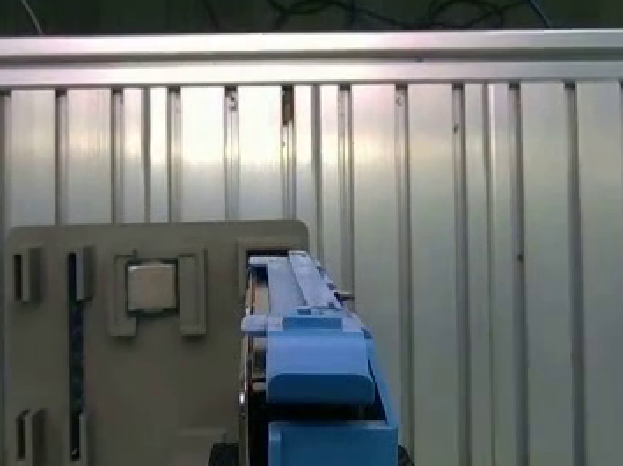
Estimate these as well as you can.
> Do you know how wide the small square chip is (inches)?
1.3
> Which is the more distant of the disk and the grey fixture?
grey fixture
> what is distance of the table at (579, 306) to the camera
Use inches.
19.2
